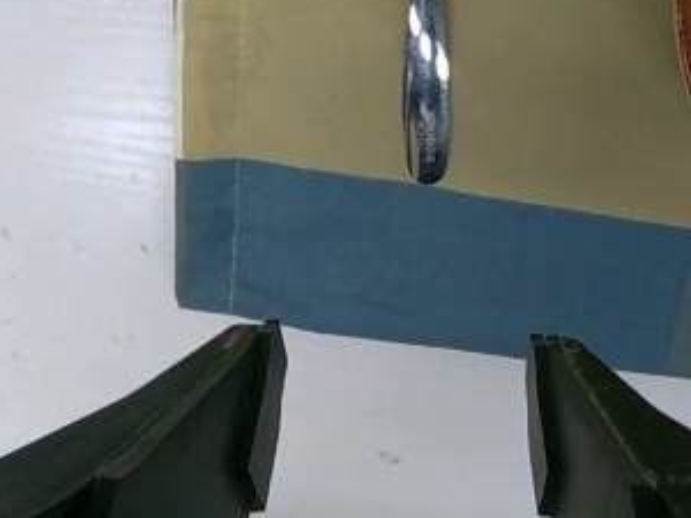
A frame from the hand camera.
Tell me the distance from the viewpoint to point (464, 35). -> 28.0 centimeters
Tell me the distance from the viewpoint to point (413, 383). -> 35.6 centimeters
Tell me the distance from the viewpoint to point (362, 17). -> 28.0 centimeters
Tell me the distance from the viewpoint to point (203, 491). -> 11.7 centimeters
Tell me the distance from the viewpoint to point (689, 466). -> 8.6 centimeters
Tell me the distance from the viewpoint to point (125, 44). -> 29.8 centimeters
